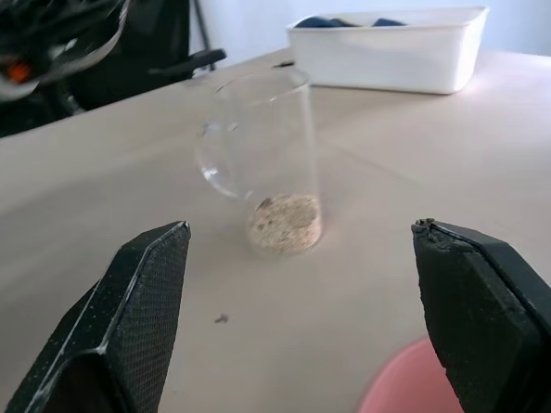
**Estimate the true distance between point (146, 375) and point (240, 242).**
A straight line from point (146, 375) to point (240, 242) would be 8.7 inches long.

**Estimate the true distance between point (387, 151) and point (467, 27).**
A straight line from point (387, 151) to point (467, 27) would be 7.0 inches long.

**Estimate the true distance between point (164, 286) and point (457, 246).**
A straight line from point (164, 286) to point (457, 246) would be 2.5 inches long.

**Compute the depth of point (426, 301) in camera coordinates.**
From the lens, point (426, 301) is about 3.6 inches away.

